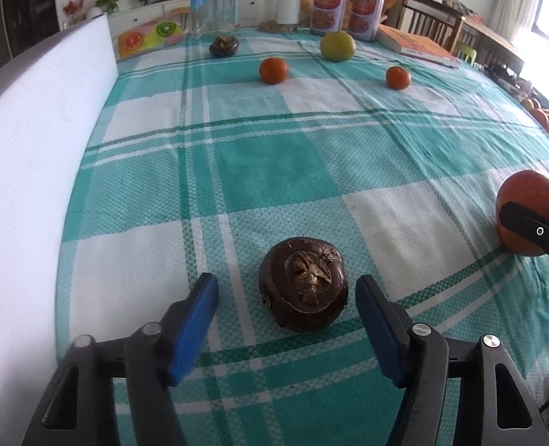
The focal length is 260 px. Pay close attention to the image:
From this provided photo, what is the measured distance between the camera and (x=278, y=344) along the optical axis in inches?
4.40

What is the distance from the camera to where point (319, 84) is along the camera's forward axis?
256 millimetres

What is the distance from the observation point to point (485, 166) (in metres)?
0.203

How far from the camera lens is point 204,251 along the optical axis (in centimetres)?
13.6

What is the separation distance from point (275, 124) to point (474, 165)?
0.680 feet

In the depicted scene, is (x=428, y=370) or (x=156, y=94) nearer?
(x=428, y=370)

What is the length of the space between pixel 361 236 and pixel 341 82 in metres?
0.216

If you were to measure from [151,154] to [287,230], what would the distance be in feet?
0.399

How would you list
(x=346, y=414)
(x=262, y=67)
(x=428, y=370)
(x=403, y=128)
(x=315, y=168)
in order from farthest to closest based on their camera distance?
(x=262, y=67) → (x=403, y=128) → (x=315, y=168) → (x=346, y=414) → (x=428, y=370)

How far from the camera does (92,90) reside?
0.190 meters

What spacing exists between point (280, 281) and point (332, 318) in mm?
29

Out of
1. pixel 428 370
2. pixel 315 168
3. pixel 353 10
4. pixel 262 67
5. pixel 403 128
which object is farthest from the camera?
pixel 353 10

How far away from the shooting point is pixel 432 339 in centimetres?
6.5

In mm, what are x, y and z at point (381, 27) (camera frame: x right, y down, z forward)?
(241, -447, 423)

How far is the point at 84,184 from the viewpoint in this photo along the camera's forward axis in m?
0.159

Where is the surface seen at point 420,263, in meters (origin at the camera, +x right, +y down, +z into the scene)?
(0.088, 0.025, 0.137)

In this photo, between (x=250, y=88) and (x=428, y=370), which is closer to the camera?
(x=428, y=370)

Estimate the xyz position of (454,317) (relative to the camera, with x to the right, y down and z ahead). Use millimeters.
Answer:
(104, 57, 116)

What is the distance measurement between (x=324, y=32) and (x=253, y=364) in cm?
53.3

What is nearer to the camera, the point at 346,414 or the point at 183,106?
the point at 346,414

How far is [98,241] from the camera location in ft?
0.438

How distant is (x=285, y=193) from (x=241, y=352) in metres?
0.099

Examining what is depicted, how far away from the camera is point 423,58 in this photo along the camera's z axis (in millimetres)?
399
